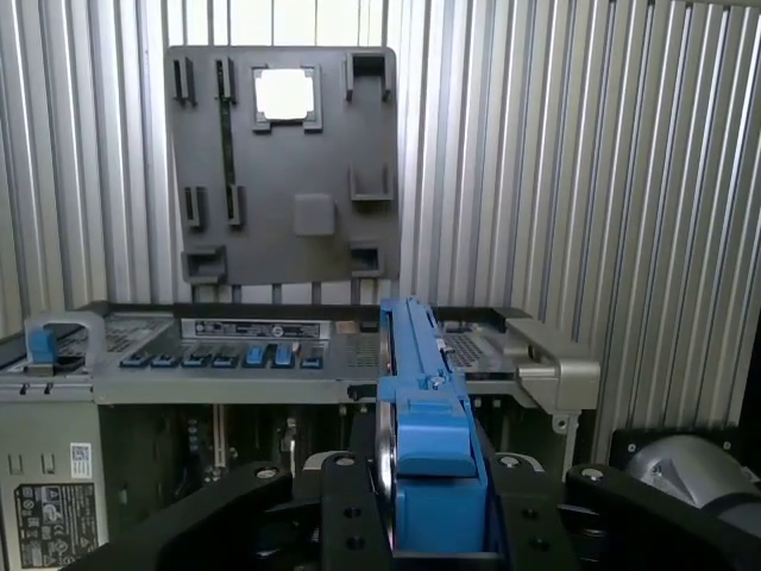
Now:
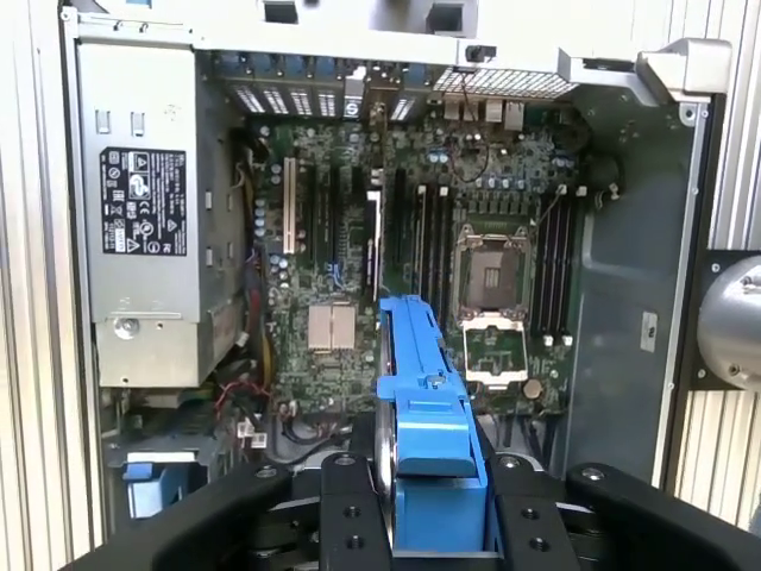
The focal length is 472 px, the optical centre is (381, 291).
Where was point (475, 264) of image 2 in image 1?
hidden
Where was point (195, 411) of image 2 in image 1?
out of view
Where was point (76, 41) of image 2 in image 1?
out of view
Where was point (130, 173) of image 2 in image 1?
[43, 503]
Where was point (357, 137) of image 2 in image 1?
hidden
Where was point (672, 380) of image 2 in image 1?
out of view
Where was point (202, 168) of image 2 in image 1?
[113, 482]
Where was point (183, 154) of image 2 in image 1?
[92, 485]
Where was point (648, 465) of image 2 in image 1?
out of view
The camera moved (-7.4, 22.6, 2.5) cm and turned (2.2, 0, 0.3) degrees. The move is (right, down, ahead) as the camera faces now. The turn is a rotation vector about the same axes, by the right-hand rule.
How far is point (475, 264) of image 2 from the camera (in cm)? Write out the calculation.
Same point in image 1: hidden, so can't triangulate
Estimated depth ≈ 45.2 cm
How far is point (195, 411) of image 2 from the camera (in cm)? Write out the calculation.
Same point in image 1: out of view, so can't triangulate
Estimated depth ≈ 37.8 cm
